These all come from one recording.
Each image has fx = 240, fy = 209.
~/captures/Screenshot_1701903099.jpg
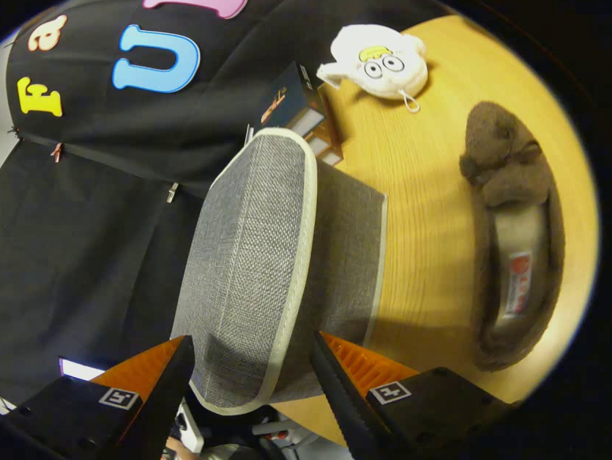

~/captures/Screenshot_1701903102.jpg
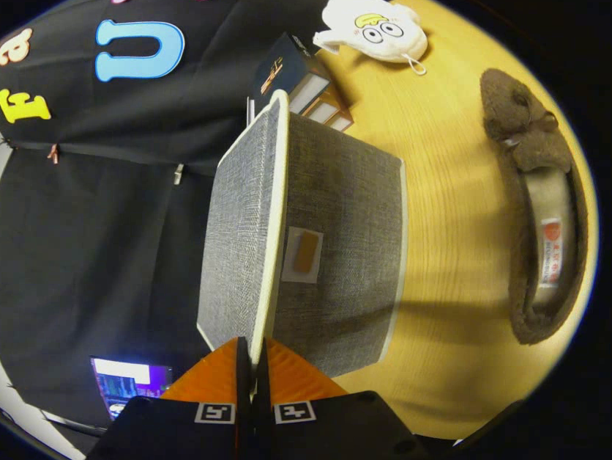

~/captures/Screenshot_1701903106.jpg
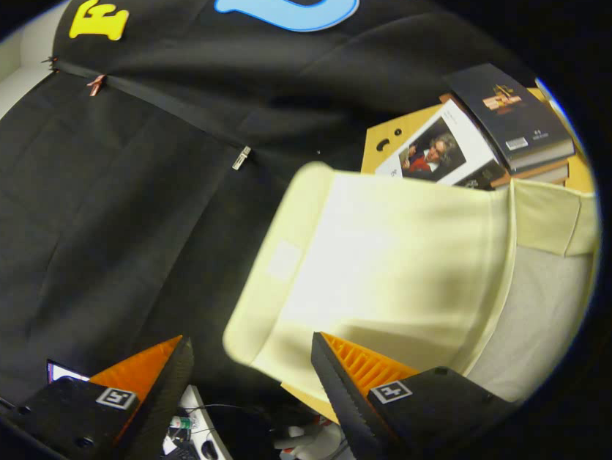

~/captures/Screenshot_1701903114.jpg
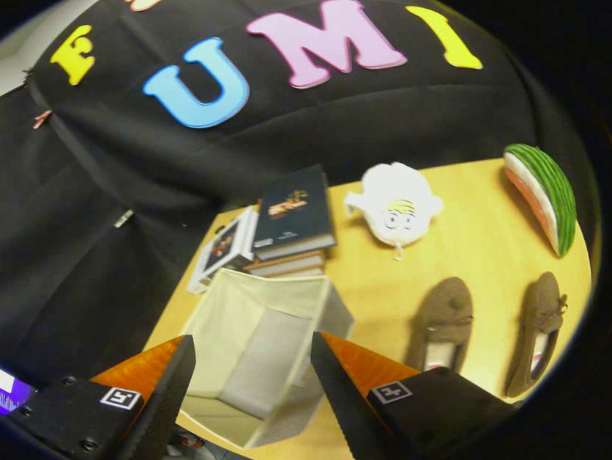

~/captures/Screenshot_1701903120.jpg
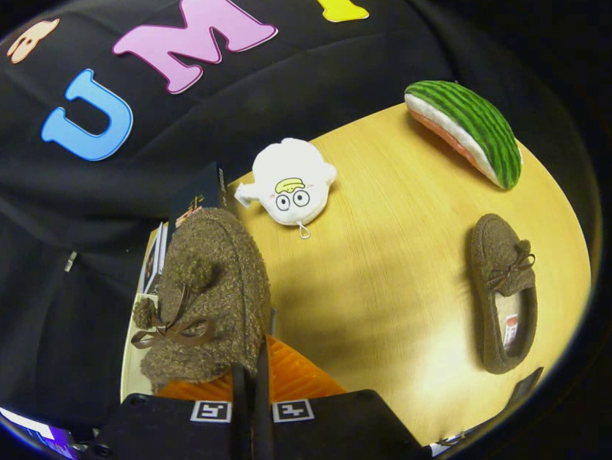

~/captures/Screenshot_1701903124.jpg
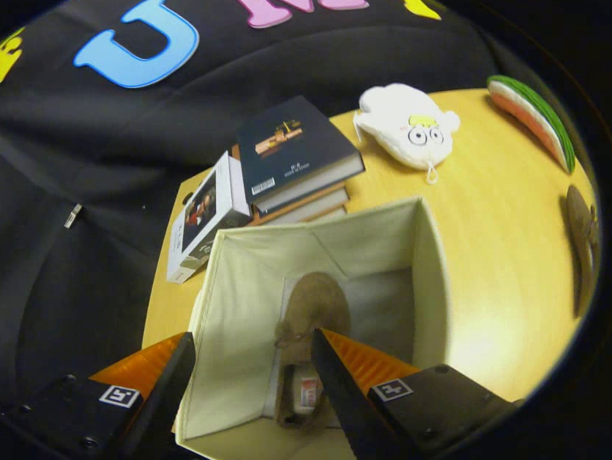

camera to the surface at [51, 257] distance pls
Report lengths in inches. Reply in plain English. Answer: Its depth is about 19.2 inches.
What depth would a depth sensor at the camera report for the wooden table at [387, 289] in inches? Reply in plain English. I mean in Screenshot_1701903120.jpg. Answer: It's 13.6 inches away.
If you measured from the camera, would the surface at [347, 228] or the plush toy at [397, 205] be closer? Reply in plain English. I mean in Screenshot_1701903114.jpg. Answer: I'd say the plush toy at [397, 205].
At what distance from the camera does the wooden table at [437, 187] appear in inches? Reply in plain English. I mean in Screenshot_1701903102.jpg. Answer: The wooden table at [437, 187] sits about 9.5 inches away.
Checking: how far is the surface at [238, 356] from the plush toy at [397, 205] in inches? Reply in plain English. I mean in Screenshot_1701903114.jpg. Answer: About 17.7 inches.
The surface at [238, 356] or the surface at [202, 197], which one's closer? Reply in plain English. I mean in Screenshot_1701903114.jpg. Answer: The surface at [238, 356] is nearer the lens.
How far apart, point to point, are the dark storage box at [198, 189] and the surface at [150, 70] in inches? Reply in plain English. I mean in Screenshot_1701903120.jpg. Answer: approx 16.8 inches
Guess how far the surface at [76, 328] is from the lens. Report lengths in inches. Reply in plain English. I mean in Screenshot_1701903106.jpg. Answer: Maybe 17.7 inches.
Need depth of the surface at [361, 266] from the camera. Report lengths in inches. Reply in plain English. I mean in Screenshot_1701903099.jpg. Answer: That's 9.7 inches.
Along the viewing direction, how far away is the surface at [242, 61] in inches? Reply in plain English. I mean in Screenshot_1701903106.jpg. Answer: 21.0 inches.
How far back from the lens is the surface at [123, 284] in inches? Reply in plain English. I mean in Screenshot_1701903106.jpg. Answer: 23.4 inches.
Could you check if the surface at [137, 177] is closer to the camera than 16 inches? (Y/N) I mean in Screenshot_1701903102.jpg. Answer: N
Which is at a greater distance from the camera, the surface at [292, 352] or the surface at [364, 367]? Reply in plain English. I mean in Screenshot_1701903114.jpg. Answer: Probably the surface at [292, 352].
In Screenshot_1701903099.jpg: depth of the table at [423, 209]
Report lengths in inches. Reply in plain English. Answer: Roughly 10.3 inches from the viewpoint.
